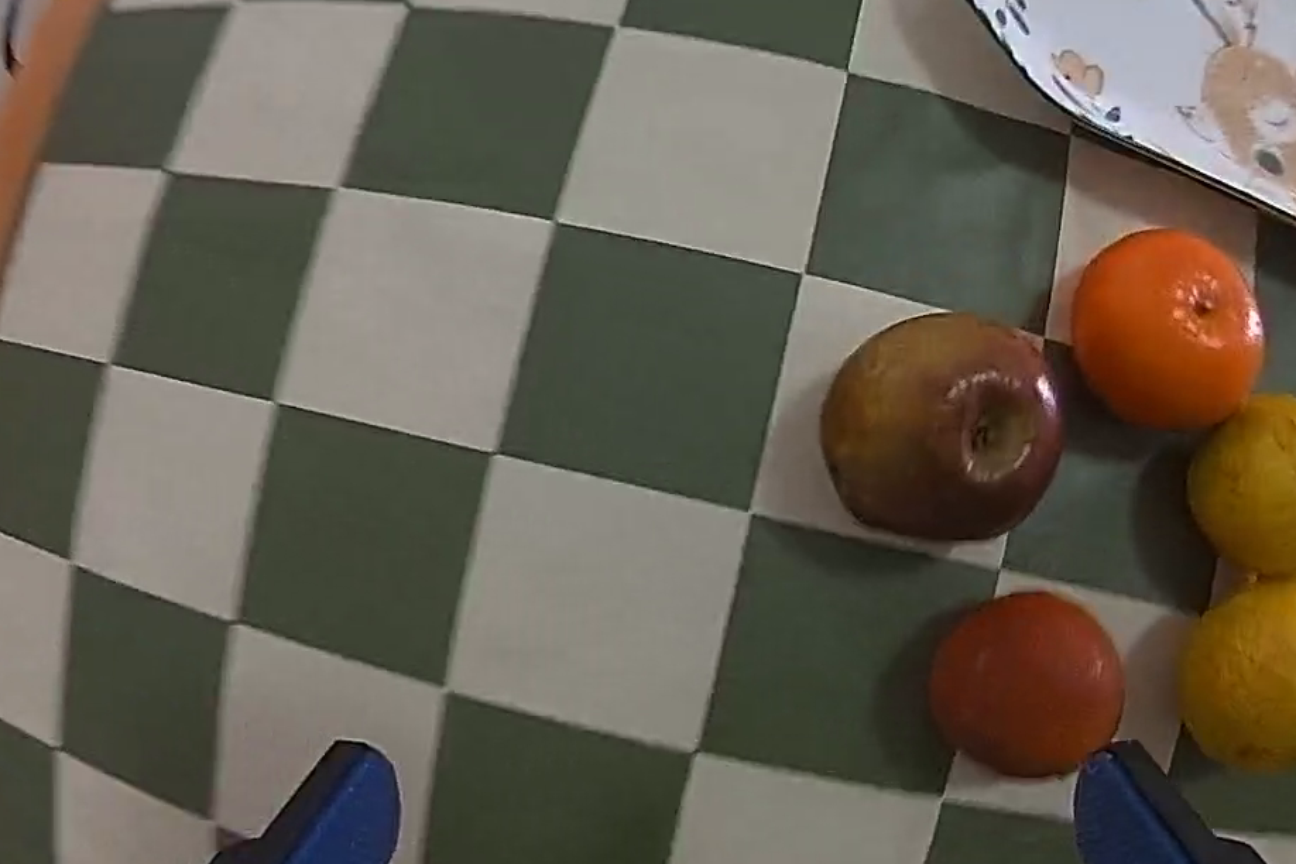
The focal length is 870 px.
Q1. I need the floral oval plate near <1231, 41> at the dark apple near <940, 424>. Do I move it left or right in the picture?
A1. Left.

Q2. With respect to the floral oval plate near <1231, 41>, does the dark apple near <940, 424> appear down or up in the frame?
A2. Down.

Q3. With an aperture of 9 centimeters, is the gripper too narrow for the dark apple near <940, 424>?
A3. No.

